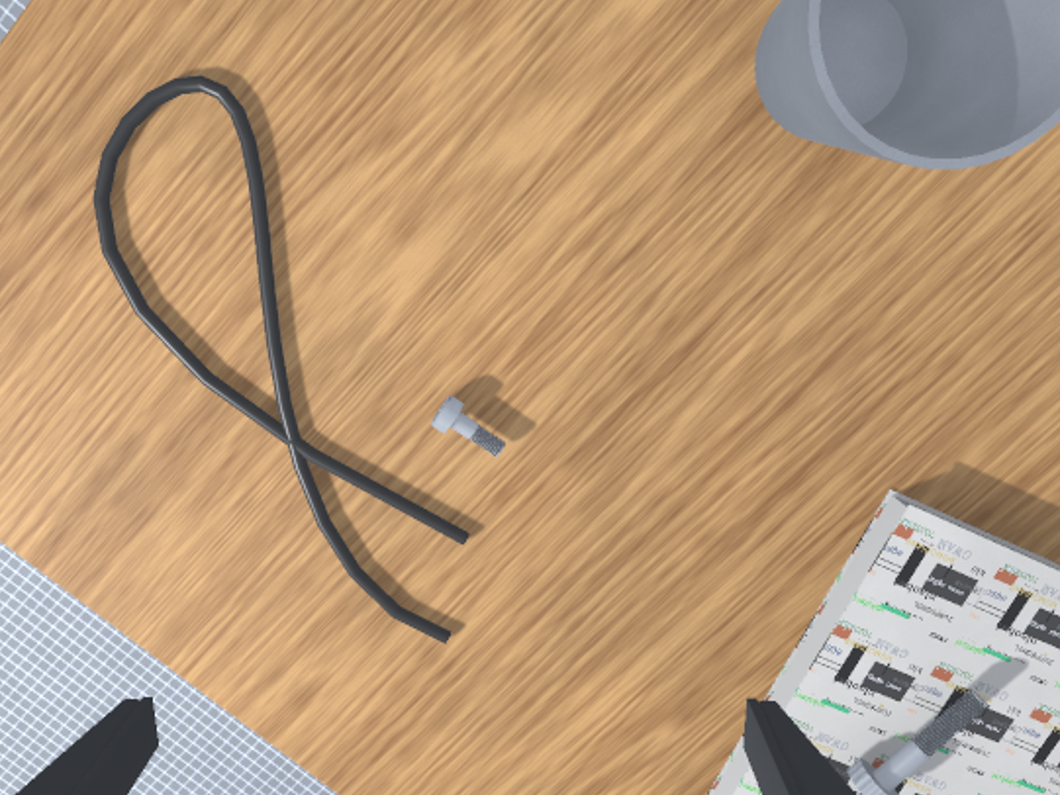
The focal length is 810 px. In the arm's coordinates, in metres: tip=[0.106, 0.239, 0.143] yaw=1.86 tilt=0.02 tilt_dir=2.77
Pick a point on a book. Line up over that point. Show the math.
Book: at (914, 662)
Where the gripper would land: (489, 365)
Gap right in the image ≈ 0.186 m
Gap up in the image ≈ -0.131 m
Image right, in the arm's axes = (cos(yaw), sin(yaw)) = (cos(1.86), sin(1.86)) = (-0.285, 0.958)
Image up, in the arm's axes = (-sin(yaw), cos(yaw)) = (-0.958, -0.285)
Move = gap right · image right + gap up · image up = 0.186 · (-0.285, 0.958) + (-0.131) · (-0.958, -0.285) = (0.072, 0.216) m
New position = tip + move = (0.106, 0.239) + (0.072, 0.216) = (0.178, 0.455) m
Length of the move = √(0.072² + 0.216²) = 0.228 m
Lined up to begin with (within 0.02 m)? 0.228 ≥ 0.02, so no
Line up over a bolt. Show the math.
Bolt: at (465, 425)
Where the gripper would land: (489, 365)
Gap right in the image ≈ -0.010 m
Gap up in the image ≈ -0.023 m
Image right, in the arm's axes = (cos(yaw), sin(yaw)) = (cos(1.86), sin(1.86)) = (-0.285, 0.958)
Image up, in the arm's axes = (-sin(yaw), cos(yaw)) = (-0.958, -0.285)
Move = gap right · image right + gap up · image up = -0.010 · (-0.285, 0.958) + (-0.023) · (-0.958, -0.285) = (0.025, -0.003) m
New position = tip + move = (0.106, 0.239) + (0.025, -0.003) = (0.131, 0.236) m
Length of the move = √(0.025² + (-0.003)²) = 0.025 m
Lined up to begin with (within 0.02 m)? 0.025 ≥ 0.02, so no
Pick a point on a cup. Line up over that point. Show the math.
Cup: at (941, 40)
Where the gripper would land: (489, 365)
Gap right in the image ≈ 0.164 m
Gap up in the image ≈ 0.123 m
Image right, in the arm's axes = (cos(yaw), sin(yaw)) = (cos(1.86), sin(1.86)) = (-0.285, 0.958)
Image up, in the arm's axes = (-sin(yaw), cos(yaw)) = (-0.958, -0.285)
Move = gap right · image right + gap up · image up = 0.164 · (-0.285, 0.958) + 0.123 · (-0.958, -0.285) = (-0.165, 0.122) m
New position = tip + move = (0.106, 0.239) + (-0.165, 0.122) = (-0.059, 0.361) m
Length of the move = √((-0.165)² + 0.122²) = 0.205 m
Lined up to begin with (within 0.02 m)? 0.205 ≥ 0.02, so no
